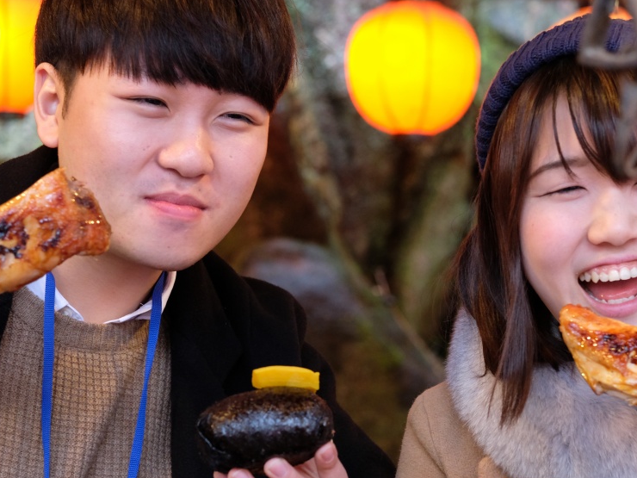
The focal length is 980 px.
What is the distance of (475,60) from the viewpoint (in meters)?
6.27

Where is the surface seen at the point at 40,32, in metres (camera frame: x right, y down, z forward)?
(-0.77, -0.57, 2.74)

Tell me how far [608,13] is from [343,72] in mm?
8231

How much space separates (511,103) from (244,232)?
238 inches

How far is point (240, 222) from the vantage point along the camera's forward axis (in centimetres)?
850

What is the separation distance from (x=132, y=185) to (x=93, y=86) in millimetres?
284

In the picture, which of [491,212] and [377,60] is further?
[377,60]

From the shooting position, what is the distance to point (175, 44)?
244cm

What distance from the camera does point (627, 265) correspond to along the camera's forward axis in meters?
2.36

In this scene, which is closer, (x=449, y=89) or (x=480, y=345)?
(x=480, y=345)

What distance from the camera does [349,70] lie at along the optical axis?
6.27 m

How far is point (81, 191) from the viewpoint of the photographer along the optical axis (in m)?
2.08

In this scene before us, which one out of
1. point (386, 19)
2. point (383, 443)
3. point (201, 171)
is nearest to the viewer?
point (201, 171)

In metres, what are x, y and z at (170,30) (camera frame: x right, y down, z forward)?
(-0.37, -0.52, 2.46)

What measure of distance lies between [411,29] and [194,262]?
3.86 m

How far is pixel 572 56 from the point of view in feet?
8.21

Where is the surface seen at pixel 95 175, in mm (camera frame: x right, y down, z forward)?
(-555, -158, 2448)

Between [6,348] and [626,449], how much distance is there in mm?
1669

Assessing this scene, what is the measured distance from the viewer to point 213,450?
7.04ft

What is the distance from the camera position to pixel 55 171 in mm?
2076

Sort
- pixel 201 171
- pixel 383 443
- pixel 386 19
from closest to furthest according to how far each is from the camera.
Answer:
pixel 201 171
pixel 386 19
pixel 383 443

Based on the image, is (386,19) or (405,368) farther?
(405,368)

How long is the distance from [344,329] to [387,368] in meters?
0.48
